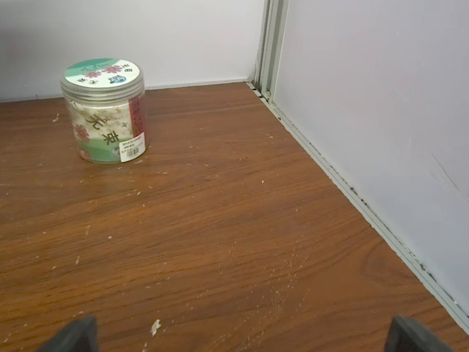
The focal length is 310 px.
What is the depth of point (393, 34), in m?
0.321
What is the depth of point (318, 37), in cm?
44.2
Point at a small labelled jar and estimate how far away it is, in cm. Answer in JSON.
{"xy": [107, 116], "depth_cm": 33.3}
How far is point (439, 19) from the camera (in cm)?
27.5
